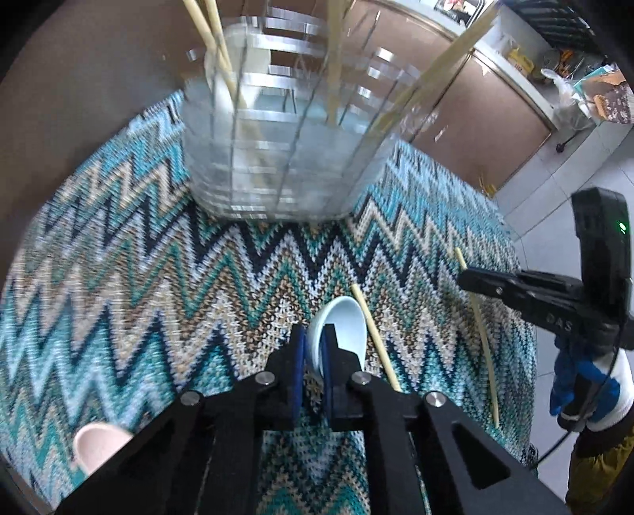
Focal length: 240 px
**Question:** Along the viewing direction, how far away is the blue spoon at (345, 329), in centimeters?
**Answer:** Looks like 13.5 centimeters.

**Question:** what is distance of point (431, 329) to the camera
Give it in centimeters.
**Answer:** I'd estimate 18.2 centimeters.

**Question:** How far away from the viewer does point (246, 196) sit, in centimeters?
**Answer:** About 15.4 centimeters from the camera.

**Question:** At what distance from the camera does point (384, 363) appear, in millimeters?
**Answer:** Maybe 155 millimeters.

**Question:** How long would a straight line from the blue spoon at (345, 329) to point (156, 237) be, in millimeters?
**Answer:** Roughly 143 millimeters in a straight line.

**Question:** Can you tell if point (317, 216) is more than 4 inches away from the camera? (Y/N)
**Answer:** Y.

